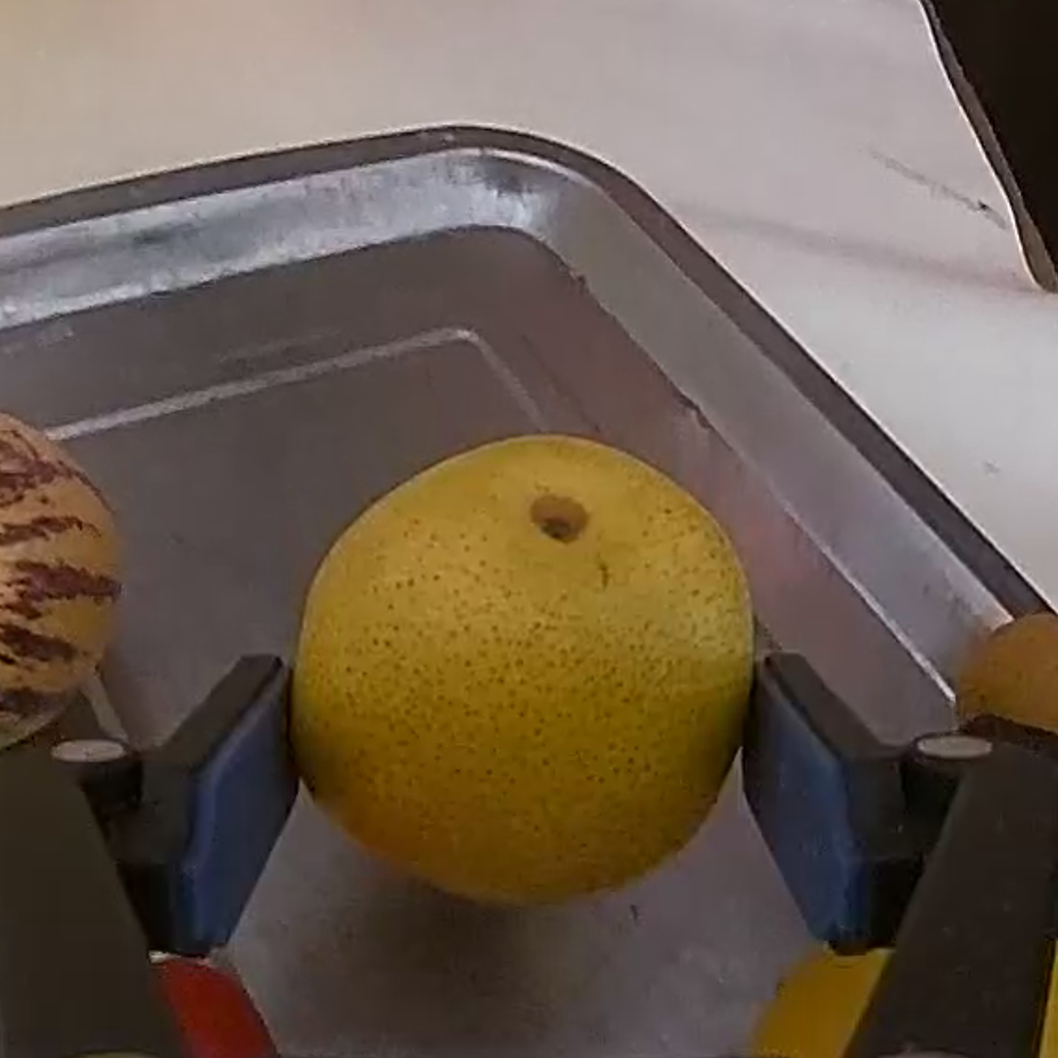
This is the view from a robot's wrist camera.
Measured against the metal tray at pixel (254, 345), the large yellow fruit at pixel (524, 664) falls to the right in the image.
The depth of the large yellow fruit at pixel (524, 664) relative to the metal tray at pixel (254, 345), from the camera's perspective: closer.
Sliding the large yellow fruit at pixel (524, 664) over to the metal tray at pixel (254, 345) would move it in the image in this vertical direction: up.
